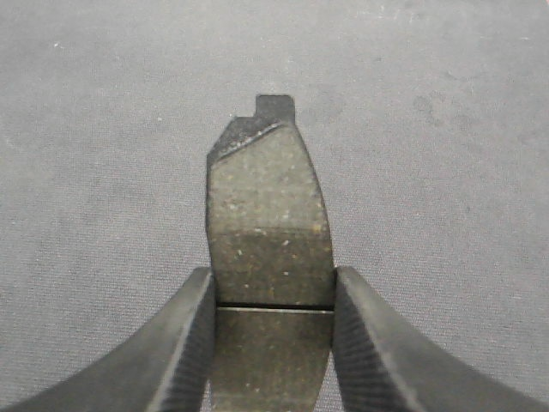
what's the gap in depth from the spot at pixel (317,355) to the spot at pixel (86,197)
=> 26.1 centimetres
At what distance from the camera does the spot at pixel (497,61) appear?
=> 50.2 centimetres
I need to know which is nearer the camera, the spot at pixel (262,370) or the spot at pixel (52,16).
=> The spot at pixel (262,370)
